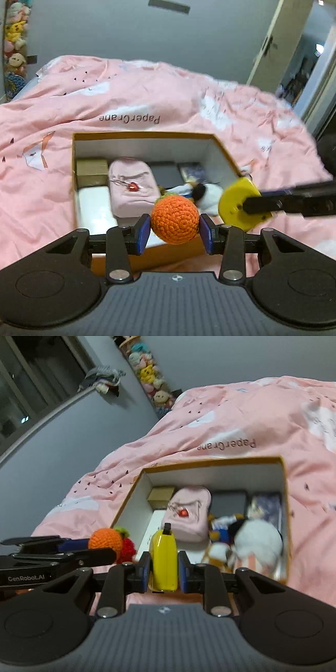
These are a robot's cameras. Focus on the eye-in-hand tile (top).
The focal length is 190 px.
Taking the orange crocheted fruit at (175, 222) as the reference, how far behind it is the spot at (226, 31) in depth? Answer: Around 150.8cm
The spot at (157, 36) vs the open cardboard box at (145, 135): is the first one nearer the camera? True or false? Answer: False
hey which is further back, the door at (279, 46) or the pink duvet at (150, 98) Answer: The door
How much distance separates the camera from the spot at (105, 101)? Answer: Around 52.9cm
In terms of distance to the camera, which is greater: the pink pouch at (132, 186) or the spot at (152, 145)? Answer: The spot at (152, 145)
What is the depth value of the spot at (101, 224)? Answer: Around 29.5cm
